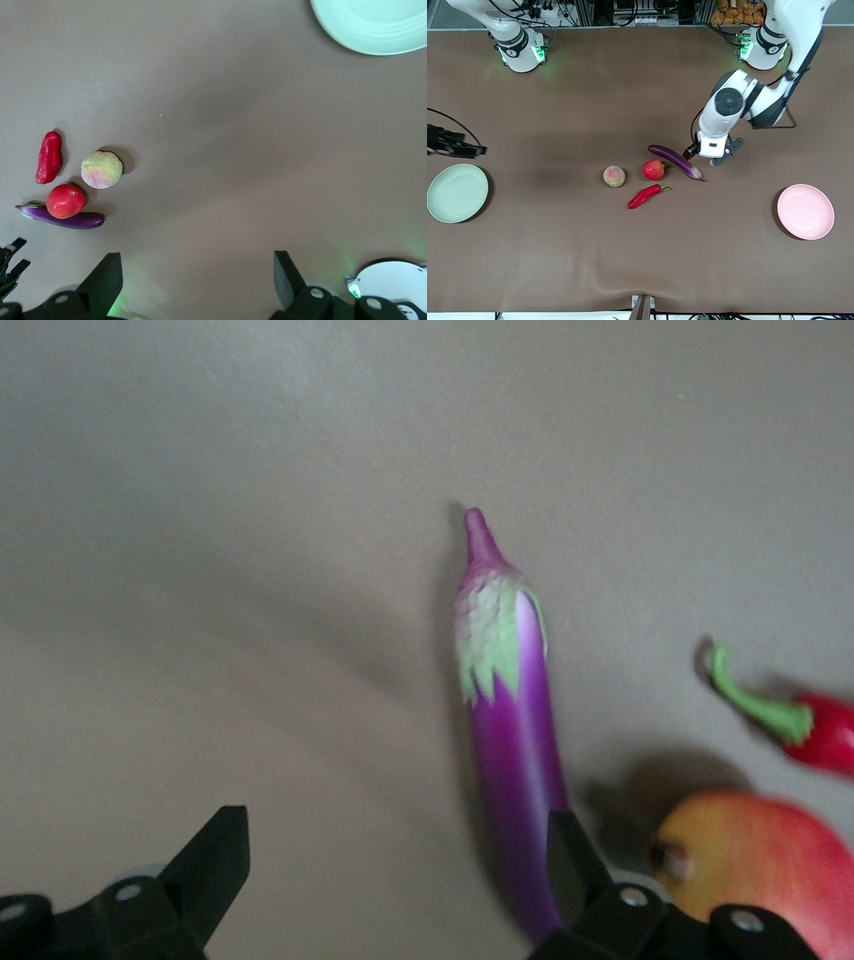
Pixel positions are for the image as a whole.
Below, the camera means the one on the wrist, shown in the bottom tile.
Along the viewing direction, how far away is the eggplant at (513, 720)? ~20.7 cm
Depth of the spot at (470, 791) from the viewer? ~25.3 cm
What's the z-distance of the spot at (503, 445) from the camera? ~22.0 cm
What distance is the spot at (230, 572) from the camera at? ~23.2 cm
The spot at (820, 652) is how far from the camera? ~23.8 cm
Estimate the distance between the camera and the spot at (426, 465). ~22.2 cm
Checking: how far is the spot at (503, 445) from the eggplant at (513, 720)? ~11.7 cm
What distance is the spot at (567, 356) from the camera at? ~21.2 cm
